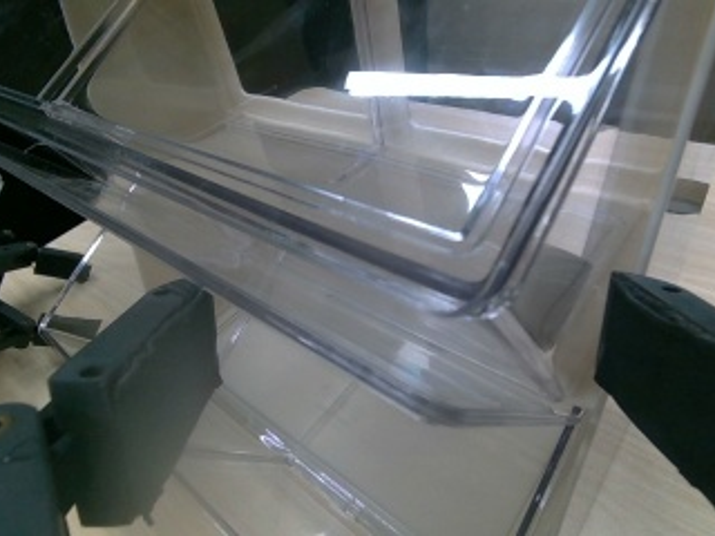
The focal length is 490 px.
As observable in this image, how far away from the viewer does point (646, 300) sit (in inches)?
3.36

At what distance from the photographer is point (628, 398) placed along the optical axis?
9.0cm

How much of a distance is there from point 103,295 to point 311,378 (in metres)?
0.209

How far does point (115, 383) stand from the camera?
0.066 m

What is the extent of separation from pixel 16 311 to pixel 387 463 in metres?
0.275

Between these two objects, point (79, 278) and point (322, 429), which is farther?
point (79, 278)

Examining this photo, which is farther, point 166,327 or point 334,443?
point 334,443

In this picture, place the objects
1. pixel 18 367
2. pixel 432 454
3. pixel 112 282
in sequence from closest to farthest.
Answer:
pixel 432 454
pixel 18 367
pixel 112 282

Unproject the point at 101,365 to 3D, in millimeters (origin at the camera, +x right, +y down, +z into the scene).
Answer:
(-35, 13, 67)

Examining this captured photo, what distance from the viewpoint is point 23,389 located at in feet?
1.146

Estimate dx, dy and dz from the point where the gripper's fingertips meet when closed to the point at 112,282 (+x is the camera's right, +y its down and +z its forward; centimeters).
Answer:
(-21.7, 0.4, 29.9)

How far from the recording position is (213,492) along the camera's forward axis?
262 mm

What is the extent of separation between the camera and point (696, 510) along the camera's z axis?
0.212 metres

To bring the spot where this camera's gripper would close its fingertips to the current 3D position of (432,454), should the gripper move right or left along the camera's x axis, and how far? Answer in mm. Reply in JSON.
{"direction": "right", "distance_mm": 29}

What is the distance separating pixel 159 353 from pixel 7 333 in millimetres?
321

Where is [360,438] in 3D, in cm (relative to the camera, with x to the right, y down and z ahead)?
(0.2, 9.5, 26.8)

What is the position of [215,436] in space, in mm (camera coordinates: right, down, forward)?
(-84, 100, 287)

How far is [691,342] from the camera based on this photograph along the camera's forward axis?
7.5 cm

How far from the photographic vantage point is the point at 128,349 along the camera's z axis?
7.1cm

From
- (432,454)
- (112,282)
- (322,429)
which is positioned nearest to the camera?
(432,454)

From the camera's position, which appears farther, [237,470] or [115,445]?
[237,470]

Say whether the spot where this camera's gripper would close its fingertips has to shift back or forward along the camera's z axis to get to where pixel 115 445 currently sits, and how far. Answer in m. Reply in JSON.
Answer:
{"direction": "back", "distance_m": 0.045}

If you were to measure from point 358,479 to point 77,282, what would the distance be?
31.2 cm

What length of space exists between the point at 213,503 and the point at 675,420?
24.2cm

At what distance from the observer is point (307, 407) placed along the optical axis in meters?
0.290

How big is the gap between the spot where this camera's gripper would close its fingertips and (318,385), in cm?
20.1

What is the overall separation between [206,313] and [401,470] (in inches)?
7.55
